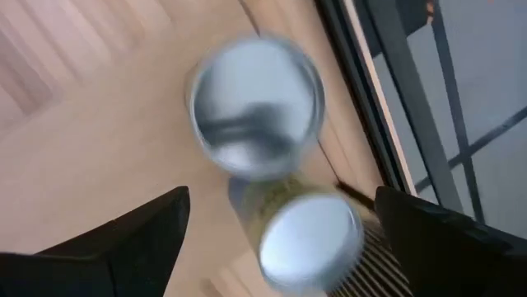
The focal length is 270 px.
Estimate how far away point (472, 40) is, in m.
1.46
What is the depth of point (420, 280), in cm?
8.3
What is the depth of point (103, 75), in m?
0.20
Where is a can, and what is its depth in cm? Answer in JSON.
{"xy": [255, 95], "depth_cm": 14.8}
